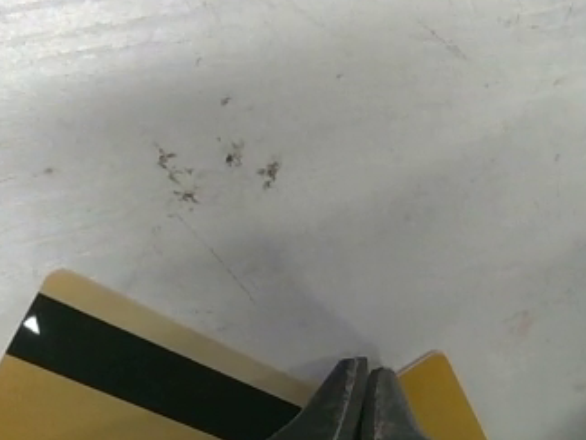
Depth to the point at (572, 149), please. (in millimetres) -> 152 mm
The point at (94, 393): less than 200 mm from camera? Yes or no? -> Yes
does the point at (333, 167) sit further than 70 mm away from the lens
Yes or no? -> Yes
Find the real distance, not the image one, between the point at (94, 393) and the point at (230, 189). (in millimetres) -> 46 mm
How far does the point at (572, 149) sit from the point at (333, 167)? (in millimetres) -> 54 mm
